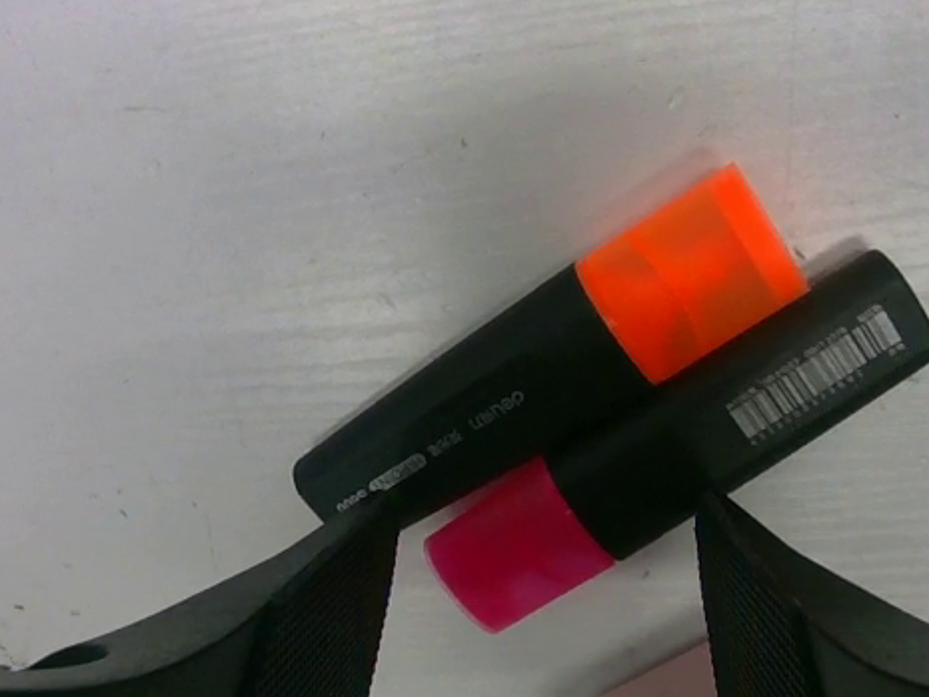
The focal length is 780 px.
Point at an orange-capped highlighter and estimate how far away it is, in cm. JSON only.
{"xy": [694, 274], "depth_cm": 13.3}
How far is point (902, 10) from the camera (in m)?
0.128
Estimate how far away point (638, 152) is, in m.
0.138
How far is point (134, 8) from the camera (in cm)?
13.3
